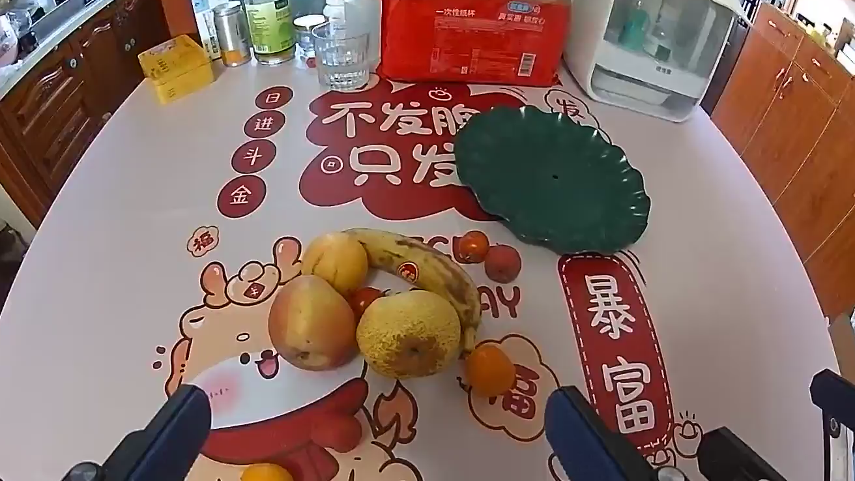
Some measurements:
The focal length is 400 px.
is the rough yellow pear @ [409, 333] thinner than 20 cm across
yep
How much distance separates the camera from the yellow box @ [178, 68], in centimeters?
That's 51.6 cm.
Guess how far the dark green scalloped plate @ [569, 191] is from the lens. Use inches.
The depth is 16.0 in.
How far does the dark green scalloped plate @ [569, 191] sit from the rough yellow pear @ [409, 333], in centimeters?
The distance is about 28.1 cm.
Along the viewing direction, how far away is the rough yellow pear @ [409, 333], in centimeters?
About 25.6 cm from the camera.
